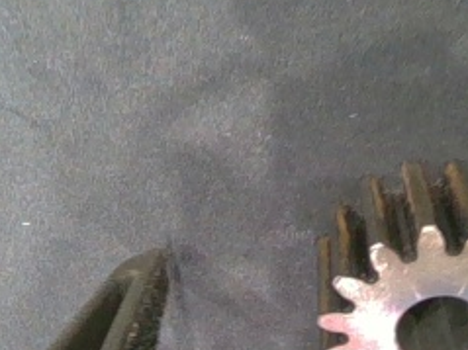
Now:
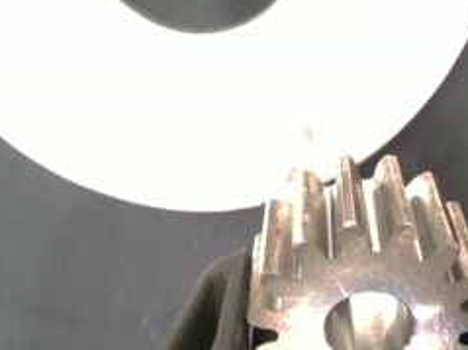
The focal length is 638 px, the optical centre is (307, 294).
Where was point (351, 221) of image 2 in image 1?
moved
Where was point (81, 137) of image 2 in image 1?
out of view
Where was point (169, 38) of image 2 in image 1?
out of view
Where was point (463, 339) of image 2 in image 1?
on the gripper
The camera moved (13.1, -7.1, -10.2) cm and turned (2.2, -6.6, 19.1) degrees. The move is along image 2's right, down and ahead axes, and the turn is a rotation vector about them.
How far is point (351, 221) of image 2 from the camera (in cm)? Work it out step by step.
Same point in image 1: it moved, so can't triangulate
Depth ≈ 10.0 cm
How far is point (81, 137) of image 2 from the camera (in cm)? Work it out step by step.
Same point in image 1: out of view, so can't triangulate
Depth ≈ 16.2 cm
